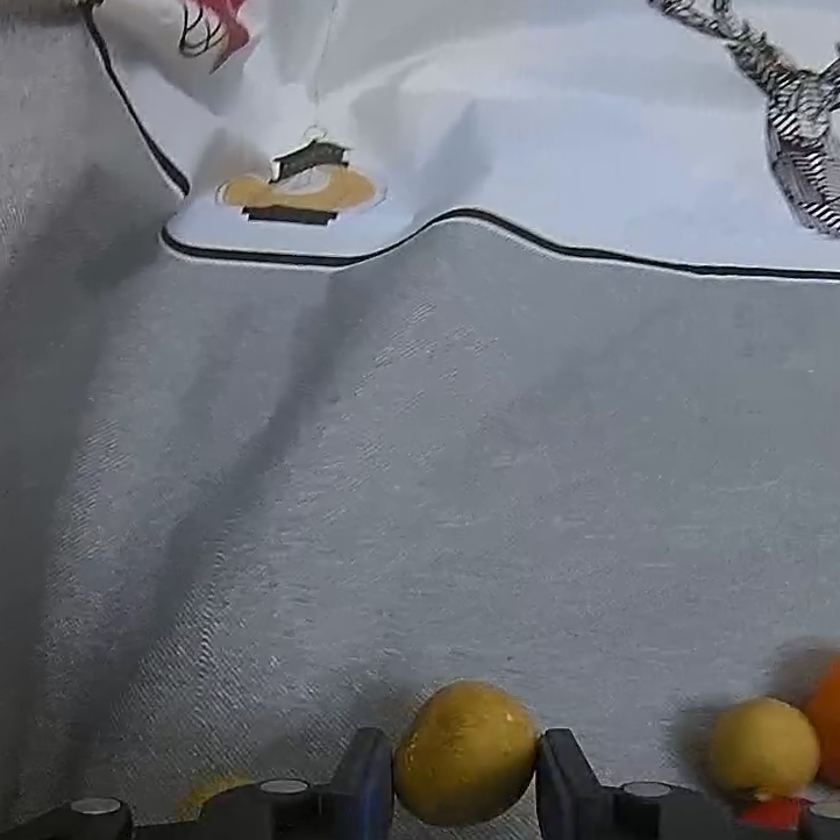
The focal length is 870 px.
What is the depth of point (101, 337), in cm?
23.6
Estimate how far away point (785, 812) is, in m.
0.176
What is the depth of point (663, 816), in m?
0.099
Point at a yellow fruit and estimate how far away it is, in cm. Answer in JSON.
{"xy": [767, 752], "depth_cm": 18.4}
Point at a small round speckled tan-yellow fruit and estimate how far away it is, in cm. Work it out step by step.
Pixel: (463, 757)
Opposite edges: (431, 823), (503, 692)
Apparent size = sqrt((503 - 431)^2 + (823 - 692)^2) = 149 px
Actual size: about 2.6 cm
Depth = focal length * actual size / apparent size = 870 * 2.6 / 149 = 15.2 cm
